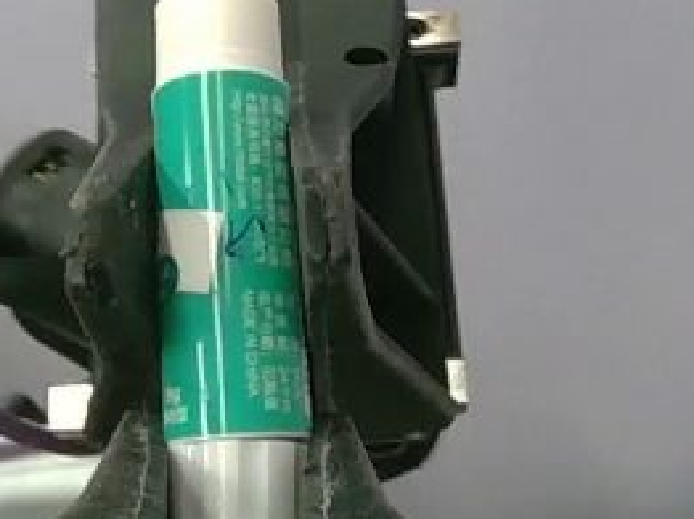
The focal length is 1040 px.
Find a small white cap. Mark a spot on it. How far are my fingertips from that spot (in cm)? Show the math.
Where the fingertips would meet: at (258, 437), depth ≈ 14.9 cm
Small white cap: at (218, 14), depth ≈ 14.1 cm
Forward = object depth - fingertip depth = 14.1 - 14.9 = -0.8 cm
Right of the fingertips ≈ -0.5 cm
Down from the fingertips ≈ -5.8 cm
Distance = sqrt(forward^2 + right^2 + down^2) = sqrt((-0.8)^2 + (-0.5)^2 + (-5.8)^2) = 5.9 cm
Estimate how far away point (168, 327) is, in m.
0.13
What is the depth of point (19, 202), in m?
0.30
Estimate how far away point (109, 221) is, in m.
0.12
